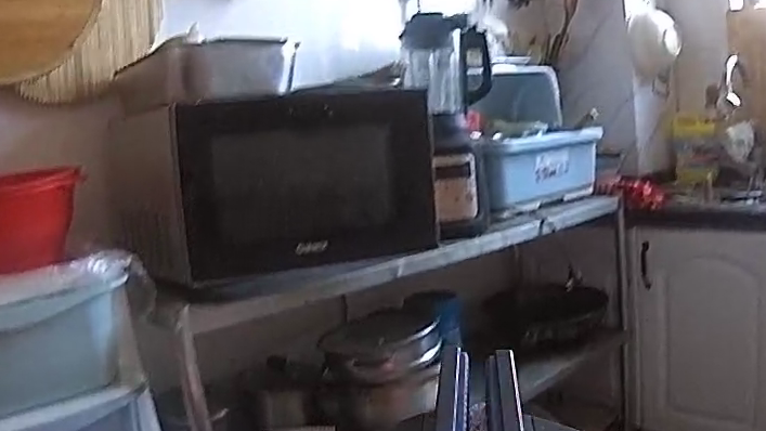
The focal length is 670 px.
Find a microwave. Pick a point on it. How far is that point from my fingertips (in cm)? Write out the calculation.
Where the fingertips would meet: pixel (480, 390), depth: about 12.9 cm
Microwave: pixel (255, 185), depth: about 91.4 cm
Ahead = object depth - fingertip depth = 91.4 - 12.9 = 78.5 cm
Right of the fingertips: about -31.4 cm
Down from the fingertips: about -6.7 cm
Distance = sqrt(ahead^2 + right^2 + down^2) = sqrt(78.5^2 + (-31.4)^2 + (-6.7)^2) = 84.8 cm
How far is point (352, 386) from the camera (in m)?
1.160
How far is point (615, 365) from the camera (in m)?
1.748
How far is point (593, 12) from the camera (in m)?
1.954
